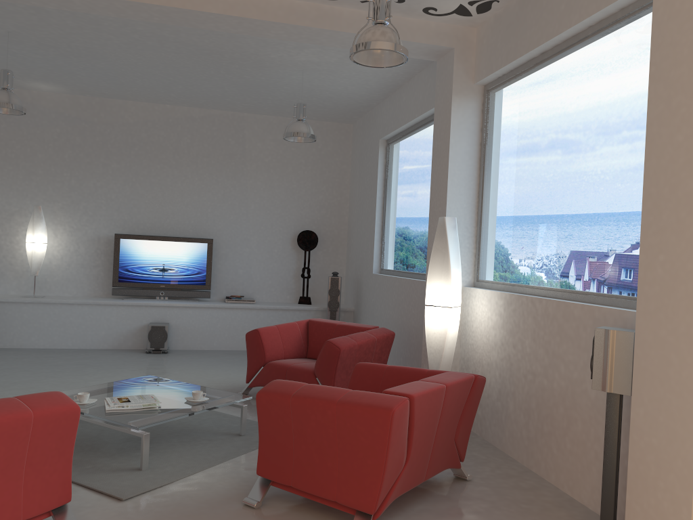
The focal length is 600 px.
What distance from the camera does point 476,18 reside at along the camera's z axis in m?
5.12

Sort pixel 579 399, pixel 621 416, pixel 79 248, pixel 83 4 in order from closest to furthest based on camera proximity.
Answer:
pixel 621 416 → pixel 579 399 → pixel 83 4 → pixel 79 248

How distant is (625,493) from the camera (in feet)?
10.7

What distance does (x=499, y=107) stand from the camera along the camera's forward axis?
512 cm

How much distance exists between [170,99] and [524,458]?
22.0 feet

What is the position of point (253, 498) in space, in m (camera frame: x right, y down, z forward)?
(-0.52, 1.34, 3.37)

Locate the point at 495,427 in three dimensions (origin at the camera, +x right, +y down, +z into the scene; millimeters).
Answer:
(1160, 1308, 4688)

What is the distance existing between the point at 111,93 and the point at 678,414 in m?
7.95

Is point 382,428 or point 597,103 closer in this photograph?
point 382,428

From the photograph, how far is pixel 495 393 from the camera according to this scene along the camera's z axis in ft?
15.4

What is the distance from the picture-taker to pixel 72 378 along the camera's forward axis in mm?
6247

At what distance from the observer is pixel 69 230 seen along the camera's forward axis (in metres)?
8.52

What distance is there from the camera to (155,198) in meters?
8.80

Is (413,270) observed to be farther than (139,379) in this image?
Yes

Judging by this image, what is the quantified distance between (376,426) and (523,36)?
10.5ft

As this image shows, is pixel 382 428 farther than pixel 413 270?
No

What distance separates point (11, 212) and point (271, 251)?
365cm

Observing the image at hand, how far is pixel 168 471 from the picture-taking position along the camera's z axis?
12.4ft

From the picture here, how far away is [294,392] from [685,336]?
1943 mm

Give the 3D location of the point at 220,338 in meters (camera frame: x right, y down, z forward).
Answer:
(-1.78, 1.11, 8.48)

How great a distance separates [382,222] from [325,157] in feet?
6.22

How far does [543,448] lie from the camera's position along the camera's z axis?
4036 millimetres

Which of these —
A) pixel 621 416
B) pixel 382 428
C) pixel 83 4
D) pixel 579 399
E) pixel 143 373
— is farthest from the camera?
pixel 143 373
